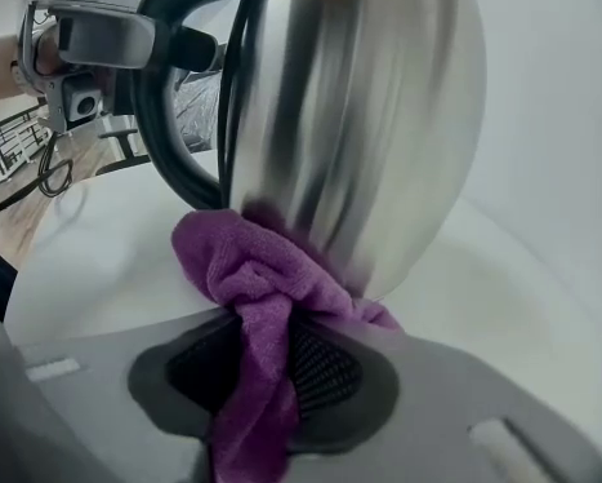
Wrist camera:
At what distance from the camera does the purple cloth @ (250, 275) appear? Measure in centimetres. Tell me briefly. Answer: 9.9cm from the camera.
Looking at this photo, is the spot at (222, 332) farther from the camera than the spot at (105, 288)? (yes/no) Answer: no
How far would I have to move to get from the purple cloth @ (250, 275) to the spot at (285, 323) in a straight line? Measure in centimetres. Tell me briefly. Answer: About 3.1cm apart.
Find the distance between the spot at (249, 207) and the spot at (339, 296). Measure in centimetres. Tell me briefly. Answer: 7.4cm or so.
How much distance separates the camera from the spot at (261, 271)? Measure in centimetres. Tell me briefly. Answer: About 10.0cm.
Can you measure the spot at (261, 271) to the spot at (105, 288)? Measure in centimetres. Tell me briefly. Answer: approx 14.6cm
